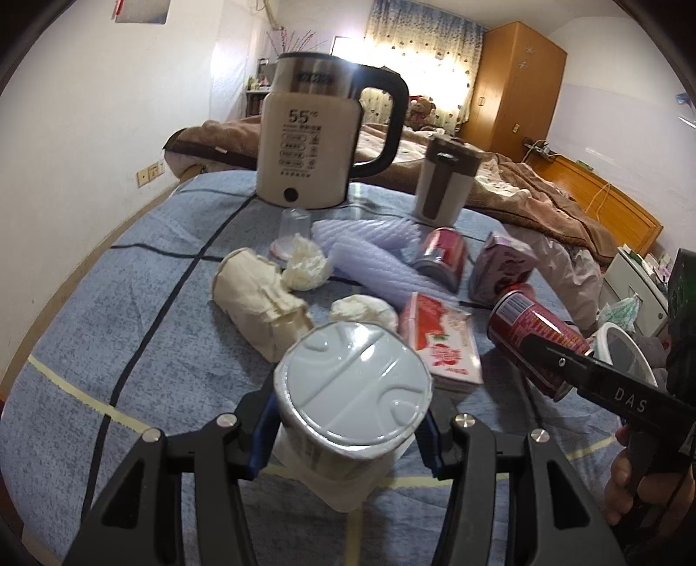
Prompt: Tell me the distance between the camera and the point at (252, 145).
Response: 62.6 cm

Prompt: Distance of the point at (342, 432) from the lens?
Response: 6.4 cm

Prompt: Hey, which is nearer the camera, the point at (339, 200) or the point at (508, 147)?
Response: the point at (339, 200)

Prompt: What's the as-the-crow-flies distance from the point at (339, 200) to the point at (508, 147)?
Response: 221.2 cm

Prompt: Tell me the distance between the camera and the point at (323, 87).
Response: 24.9 cm

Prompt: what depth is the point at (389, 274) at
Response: 20.7 cm

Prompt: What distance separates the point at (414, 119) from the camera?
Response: 218.2 cm

